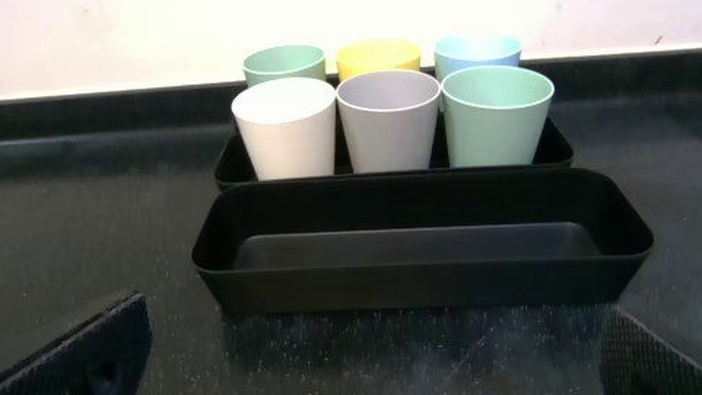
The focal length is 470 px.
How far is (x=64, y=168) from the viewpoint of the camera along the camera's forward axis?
487 millimetres

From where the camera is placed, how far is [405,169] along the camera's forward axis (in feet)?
1.154

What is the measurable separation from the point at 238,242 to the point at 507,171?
19.7cm

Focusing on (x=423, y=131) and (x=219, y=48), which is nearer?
(x=423, y=131)

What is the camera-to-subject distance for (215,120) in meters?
0.529

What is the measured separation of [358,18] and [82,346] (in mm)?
456

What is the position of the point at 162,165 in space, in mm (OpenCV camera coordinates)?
(-188, -32, 470)

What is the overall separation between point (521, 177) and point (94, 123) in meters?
0.470

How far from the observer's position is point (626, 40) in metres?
0.479

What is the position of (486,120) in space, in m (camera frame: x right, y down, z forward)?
(0.093, -0.053, 0.322)

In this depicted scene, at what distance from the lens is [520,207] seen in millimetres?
335

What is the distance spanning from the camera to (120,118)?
0.533m

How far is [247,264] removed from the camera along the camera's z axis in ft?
1.093

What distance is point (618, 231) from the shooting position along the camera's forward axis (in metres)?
0.297

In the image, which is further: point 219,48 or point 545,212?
point 219,48

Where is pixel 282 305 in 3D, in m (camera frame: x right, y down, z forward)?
(-0.041, 0.065, 0.286)

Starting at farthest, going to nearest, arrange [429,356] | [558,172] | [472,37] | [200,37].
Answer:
1. [200,37]
2. [472,37]
3. [558,172]
4. [429,356]

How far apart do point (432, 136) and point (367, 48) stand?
162 millimetres

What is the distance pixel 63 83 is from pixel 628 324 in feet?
1.988

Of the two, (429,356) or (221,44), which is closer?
(429,356)

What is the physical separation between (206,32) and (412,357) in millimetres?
397

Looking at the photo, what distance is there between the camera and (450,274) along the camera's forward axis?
0.866 ft

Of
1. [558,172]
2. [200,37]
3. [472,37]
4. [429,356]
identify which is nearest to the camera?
[429,356]
